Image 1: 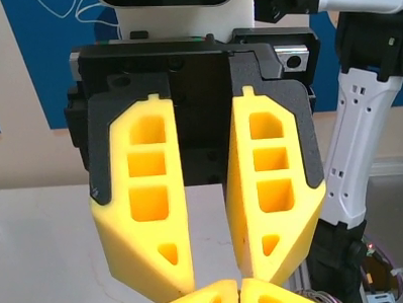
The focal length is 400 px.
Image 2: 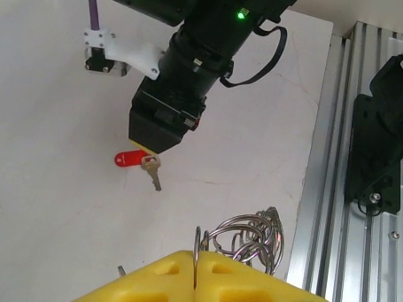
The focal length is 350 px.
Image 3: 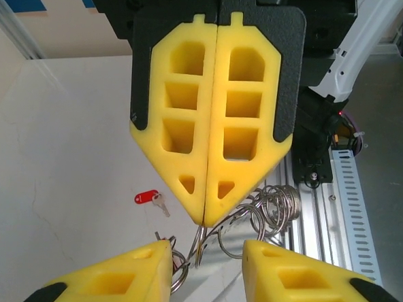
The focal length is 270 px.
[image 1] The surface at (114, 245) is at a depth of 0.11 m.
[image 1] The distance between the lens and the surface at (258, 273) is 0.10 m.
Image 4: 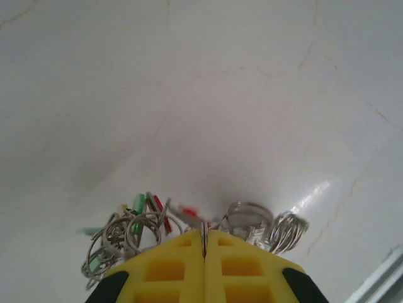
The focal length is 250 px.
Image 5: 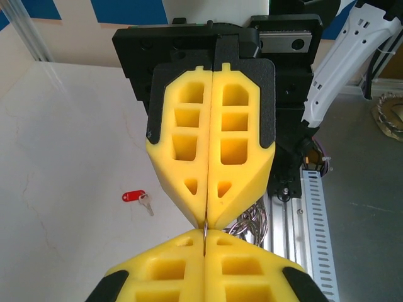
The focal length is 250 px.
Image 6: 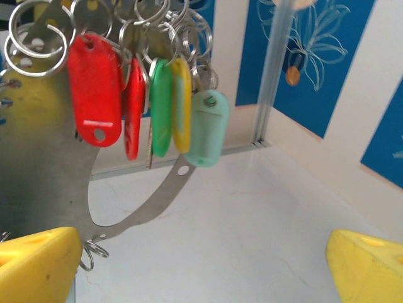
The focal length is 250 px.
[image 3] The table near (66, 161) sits 0.60 m from the camera.
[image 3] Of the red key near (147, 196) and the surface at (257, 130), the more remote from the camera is the red key near (147, 196).
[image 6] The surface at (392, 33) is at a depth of 0.53 m.
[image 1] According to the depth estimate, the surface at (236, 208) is 0.14 m from the camera.
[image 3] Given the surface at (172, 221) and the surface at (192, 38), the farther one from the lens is the surface at (172, 221).
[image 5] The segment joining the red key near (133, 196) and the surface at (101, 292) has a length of 0.49 m.
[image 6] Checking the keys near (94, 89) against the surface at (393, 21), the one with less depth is the keys near (94, 89).
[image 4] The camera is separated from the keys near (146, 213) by 0.21 m.
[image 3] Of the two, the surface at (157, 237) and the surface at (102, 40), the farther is the surface at (102, 40).
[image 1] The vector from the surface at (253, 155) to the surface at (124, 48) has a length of 0.06 m.
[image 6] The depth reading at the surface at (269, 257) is 0.53 m.
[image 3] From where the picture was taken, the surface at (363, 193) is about 0.48 m away.
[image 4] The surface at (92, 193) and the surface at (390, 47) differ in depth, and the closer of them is the surface at (92, 193).
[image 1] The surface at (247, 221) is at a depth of 0.11 m.
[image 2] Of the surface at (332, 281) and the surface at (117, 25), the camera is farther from the surface at (117, 25).
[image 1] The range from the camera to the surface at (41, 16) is 0.74 m.
